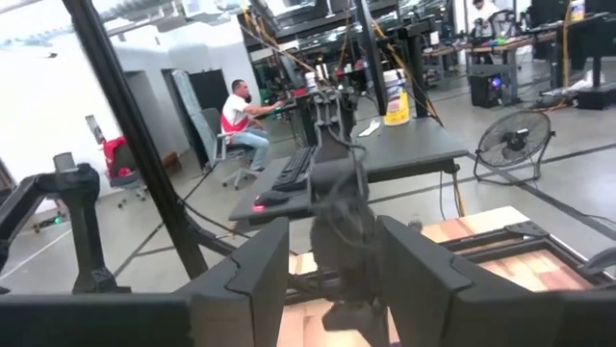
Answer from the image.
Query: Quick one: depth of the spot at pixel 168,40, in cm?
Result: It's about 538.7 centimetres away.
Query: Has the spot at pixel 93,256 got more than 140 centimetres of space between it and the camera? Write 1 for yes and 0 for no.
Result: 0
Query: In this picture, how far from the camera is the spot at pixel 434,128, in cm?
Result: Maybe 113.1 centimetres.
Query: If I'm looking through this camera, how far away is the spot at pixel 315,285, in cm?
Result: Looks like 68.9 centimetres.
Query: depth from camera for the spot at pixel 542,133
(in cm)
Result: Somewhere near 251.7 centimetres.
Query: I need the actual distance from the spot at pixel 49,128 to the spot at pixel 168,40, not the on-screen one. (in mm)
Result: My estimate is 2334 millimetres.
